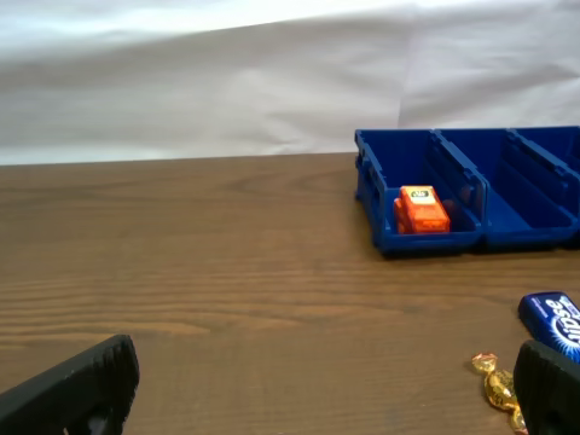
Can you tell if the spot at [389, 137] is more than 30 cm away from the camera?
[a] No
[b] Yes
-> [b]
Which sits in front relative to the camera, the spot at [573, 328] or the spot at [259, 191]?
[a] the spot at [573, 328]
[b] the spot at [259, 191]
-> [a]
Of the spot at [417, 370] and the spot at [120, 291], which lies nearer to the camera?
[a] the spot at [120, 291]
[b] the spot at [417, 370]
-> [b]
